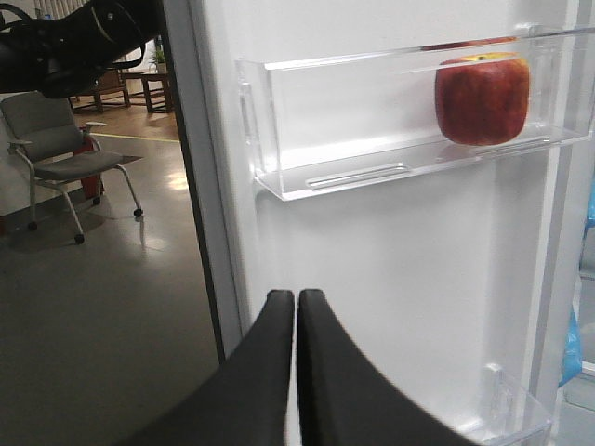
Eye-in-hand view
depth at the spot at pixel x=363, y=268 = 50 cm
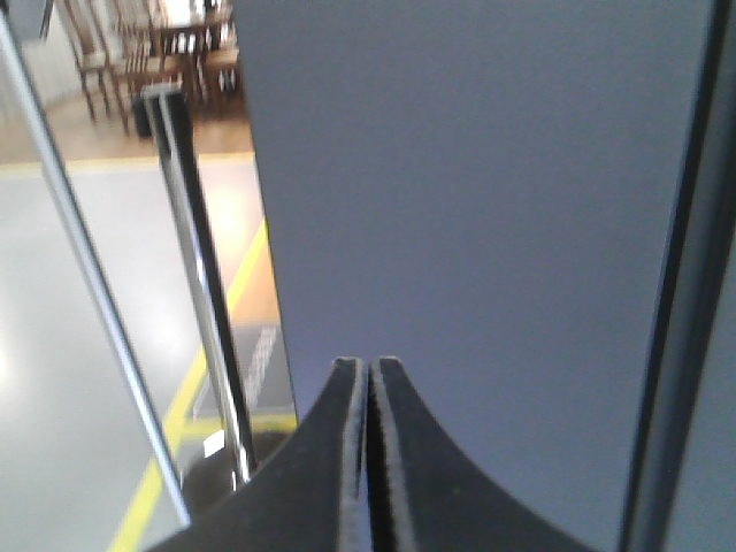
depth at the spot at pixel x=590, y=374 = 59 cm
